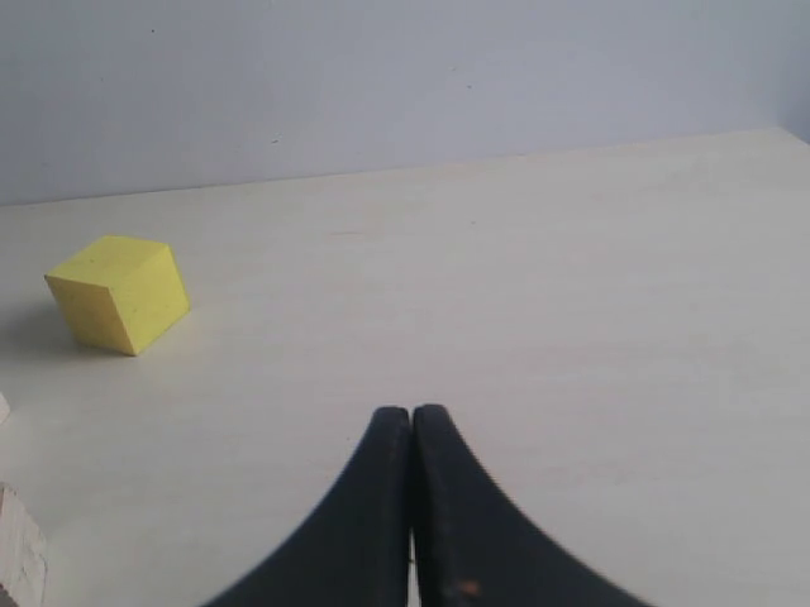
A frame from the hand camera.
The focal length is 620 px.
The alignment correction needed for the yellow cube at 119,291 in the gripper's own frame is 189 millimeters to the left and 82 millimeters down.
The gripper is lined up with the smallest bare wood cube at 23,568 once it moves 175 millimeters to the left and 153 millimeters down.
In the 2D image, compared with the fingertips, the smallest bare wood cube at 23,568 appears lower.
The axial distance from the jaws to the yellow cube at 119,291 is 294 millimeters.
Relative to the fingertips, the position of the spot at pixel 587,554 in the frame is lower.
